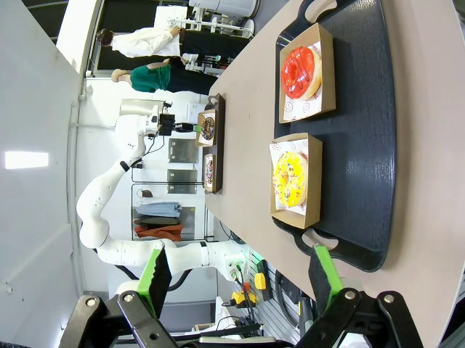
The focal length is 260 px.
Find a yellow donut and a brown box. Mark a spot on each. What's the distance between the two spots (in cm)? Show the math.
Yellow donut: pixel (291, 170), depth ≈ 41.3 cm
Brown box: pixel (298, 220), depth ≈ 39.9 cm
Gap in the image plane ≈ 8.0 cm
Depth gap = 41.3 − 39.9 = 1.4 cm
Straight-line distance = √(gap in the image plane² + depth gap²) = √(8.0² + 1.4²) = 8.1 cm
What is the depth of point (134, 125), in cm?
98.1
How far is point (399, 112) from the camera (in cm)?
25.1
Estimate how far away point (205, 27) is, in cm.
288.1
